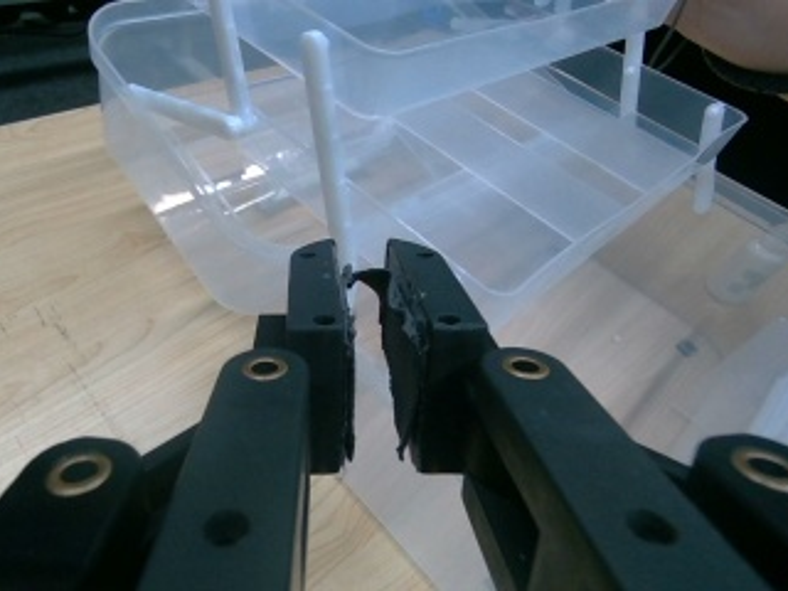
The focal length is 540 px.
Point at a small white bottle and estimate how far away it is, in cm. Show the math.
Position in the image: (754, 262)
Edge pixels: (746, 241), (774, 272)
Size in pixels = √((774 - 746)² + (272 - 241)²) = 42 px
True size ≈ 2.7 cm
Distance from the camera = focal length · true size / size in pixels = 540 · 2.7 / 42 = 34.7 cm
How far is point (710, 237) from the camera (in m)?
0.39
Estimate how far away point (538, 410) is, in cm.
6.7
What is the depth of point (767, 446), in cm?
6.0
